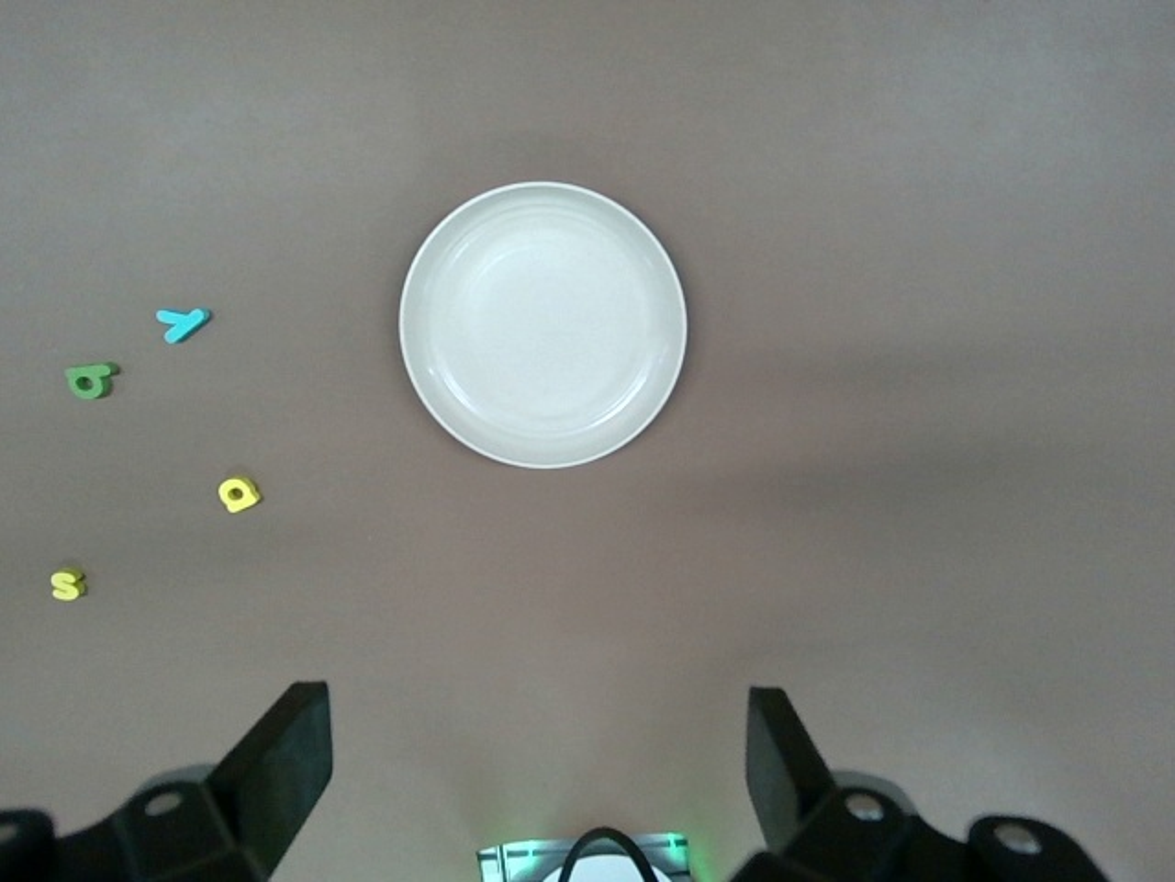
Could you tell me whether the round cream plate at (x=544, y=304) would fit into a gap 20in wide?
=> Yes
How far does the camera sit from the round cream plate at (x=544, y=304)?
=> Approximately 50.7cm.
